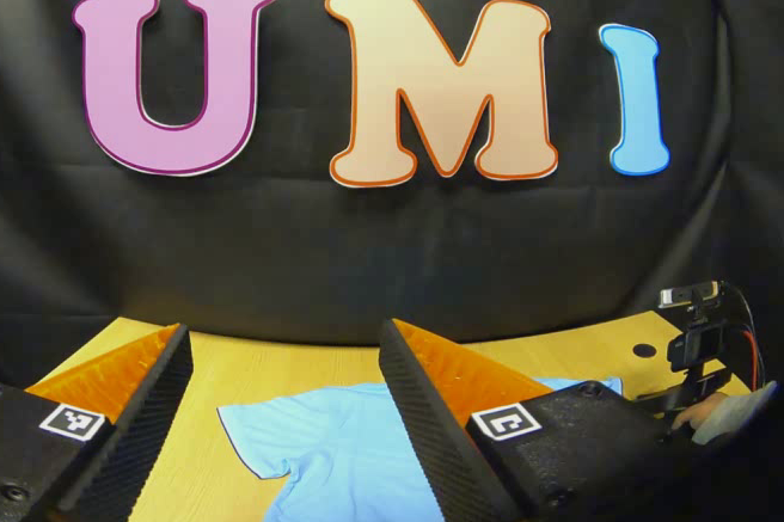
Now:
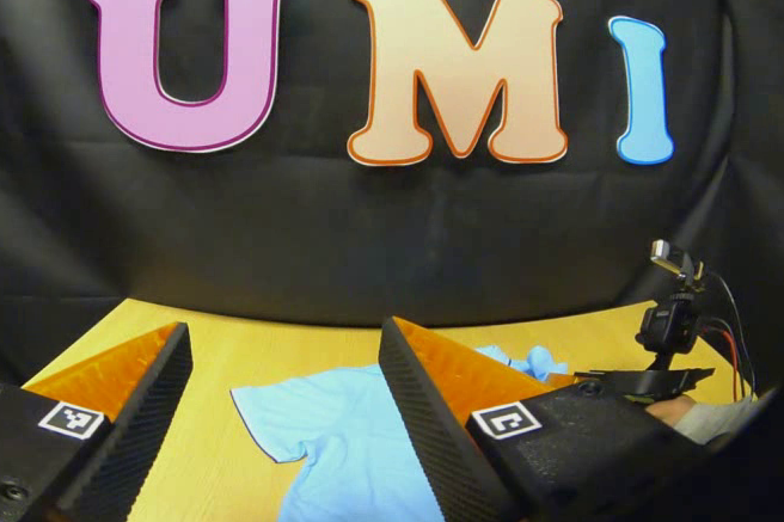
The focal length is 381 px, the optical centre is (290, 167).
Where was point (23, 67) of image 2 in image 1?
[12, 90]
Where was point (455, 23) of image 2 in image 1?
[439, 38]
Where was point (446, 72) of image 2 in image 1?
[429, 89]
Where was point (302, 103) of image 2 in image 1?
[285, 124]
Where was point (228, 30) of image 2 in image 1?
[208, 53]
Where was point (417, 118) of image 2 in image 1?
[401, 138]
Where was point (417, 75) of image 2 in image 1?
[400, 94]
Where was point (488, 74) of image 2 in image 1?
[473, 90]
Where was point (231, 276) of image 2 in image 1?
[219, 296]
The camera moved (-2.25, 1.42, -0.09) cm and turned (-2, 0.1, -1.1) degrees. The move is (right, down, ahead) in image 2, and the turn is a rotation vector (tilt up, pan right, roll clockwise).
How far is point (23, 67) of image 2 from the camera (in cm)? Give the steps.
In image 1: (12, 90)
Lens distortion: too large to triangulate
Estimated depth ≈ 51.0 cm
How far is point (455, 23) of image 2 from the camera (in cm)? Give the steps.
In image 1: (439, 38)
Lens distortion: too large to triangulate
Estimated depth ≈ 44.6 cm
